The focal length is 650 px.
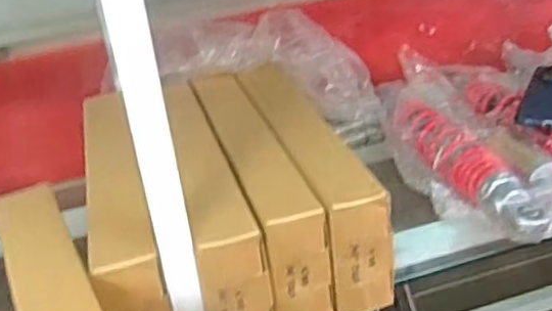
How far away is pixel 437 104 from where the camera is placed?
836 millimetres

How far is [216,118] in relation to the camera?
708 millimetres

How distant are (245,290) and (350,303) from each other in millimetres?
102

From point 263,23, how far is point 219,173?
0.275 meters

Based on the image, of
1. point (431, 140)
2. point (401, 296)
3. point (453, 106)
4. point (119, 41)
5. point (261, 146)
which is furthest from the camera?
point (401, 296)

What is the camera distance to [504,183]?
2.090 ft

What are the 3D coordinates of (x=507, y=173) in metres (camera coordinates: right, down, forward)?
(0.233, 0.018, 0.652)

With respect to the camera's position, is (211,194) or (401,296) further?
(401,296)

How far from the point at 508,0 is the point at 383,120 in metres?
0.389

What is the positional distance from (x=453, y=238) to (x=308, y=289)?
19.9 centimetres

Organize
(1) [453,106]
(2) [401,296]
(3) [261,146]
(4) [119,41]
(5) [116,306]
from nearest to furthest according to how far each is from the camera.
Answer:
(4) [119,41] → (5) [116,306] → (3) [261,146] → (1) [453,106] → (2) [401,296]

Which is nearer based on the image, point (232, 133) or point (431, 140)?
point (232, 133)

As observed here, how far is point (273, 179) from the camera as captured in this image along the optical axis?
578mm

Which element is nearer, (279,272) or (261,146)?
(279,272)

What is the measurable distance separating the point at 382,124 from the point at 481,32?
1.025 feet

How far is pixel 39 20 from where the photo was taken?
2.887 feet

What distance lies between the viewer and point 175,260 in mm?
497

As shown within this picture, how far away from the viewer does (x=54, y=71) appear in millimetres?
915

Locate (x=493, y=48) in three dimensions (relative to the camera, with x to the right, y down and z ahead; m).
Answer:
(0.338, -0.166, 1.003)

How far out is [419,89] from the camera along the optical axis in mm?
849

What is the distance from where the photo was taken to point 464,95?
0.843 metres

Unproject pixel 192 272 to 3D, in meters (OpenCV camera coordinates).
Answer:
(-0.065, 0.091, 0.506)

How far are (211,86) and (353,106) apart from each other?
0.192 metres
